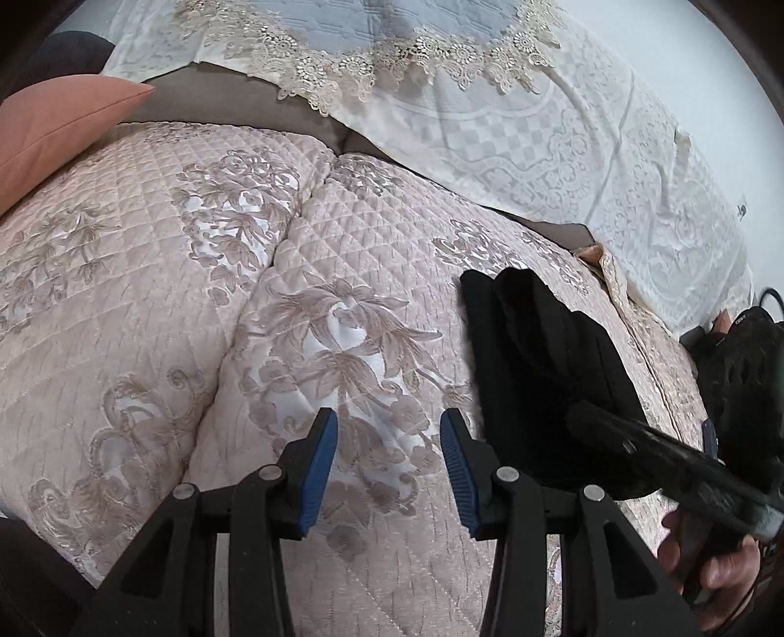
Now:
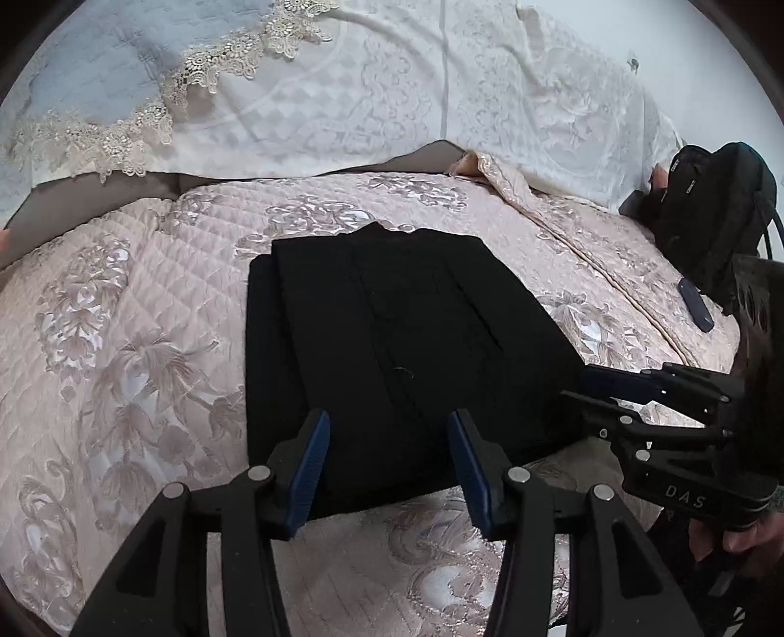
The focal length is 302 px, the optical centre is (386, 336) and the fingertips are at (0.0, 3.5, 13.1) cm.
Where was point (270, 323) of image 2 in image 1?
[496, 342]
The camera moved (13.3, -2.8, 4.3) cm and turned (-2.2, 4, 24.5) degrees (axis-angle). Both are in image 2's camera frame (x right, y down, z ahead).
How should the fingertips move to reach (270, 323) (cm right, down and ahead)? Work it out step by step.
Match in image 1: (496, 342)
Lens distortion: small
Without the rotation = (496, 342) rotated by (2.2, -4, -24.5) degrees = (464, 290)
Shift in x = 464 − 270 = 194 px
Pixels from centre = 464 − 386 = 78 px
Depth = (focal length × move right − pixels from centre × move ahead) / shift = (302 × 13.3 − 78 × 4.3) / 194 = (4016.6 − 335.4) / 194 = 3681.2 / 194 = 19.0 cm
Right of the camera ≈ -7.7 cm
Down from the camera ≈ -0.8 cm
Offset = (right, down, depth) − fingertips = (-7.7, -0.8, 19.0) − (0.0, 3.5, 13.1) = (-7.7, -4.3, 5.9) cm
If I closed now, would that point be between the fingertips? no
